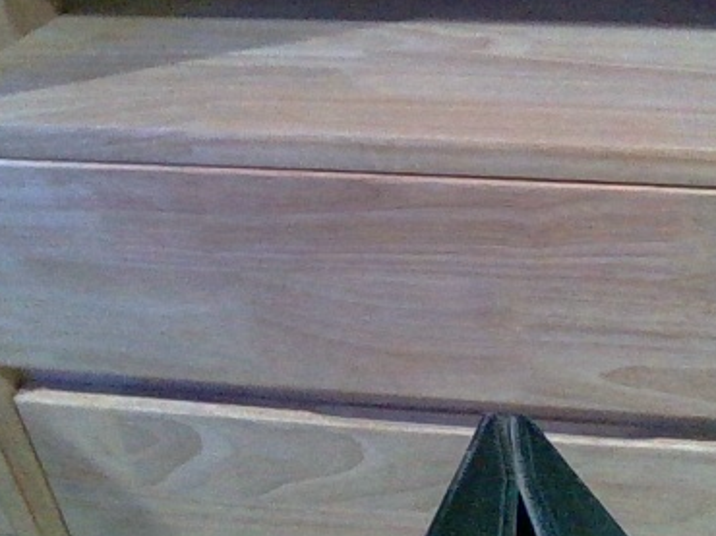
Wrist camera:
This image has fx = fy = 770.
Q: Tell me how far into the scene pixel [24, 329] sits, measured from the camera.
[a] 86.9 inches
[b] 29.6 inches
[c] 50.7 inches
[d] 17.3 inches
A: [d] 17.3 inches
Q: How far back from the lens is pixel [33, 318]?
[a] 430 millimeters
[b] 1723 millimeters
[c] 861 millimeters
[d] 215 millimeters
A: [a] 430 millimeters
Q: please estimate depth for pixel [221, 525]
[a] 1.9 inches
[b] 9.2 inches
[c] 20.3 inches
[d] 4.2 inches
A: [c] 20.3 inches
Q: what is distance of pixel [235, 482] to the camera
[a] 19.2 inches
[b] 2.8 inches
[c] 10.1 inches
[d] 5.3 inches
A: [a] 19.2 inches
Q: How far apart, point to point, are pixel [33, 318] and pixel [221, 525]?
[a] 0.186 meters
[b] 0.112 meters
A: [a] 0.186 meters
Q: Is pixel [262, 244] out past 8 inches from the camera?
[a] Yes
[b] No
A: [a] Yes
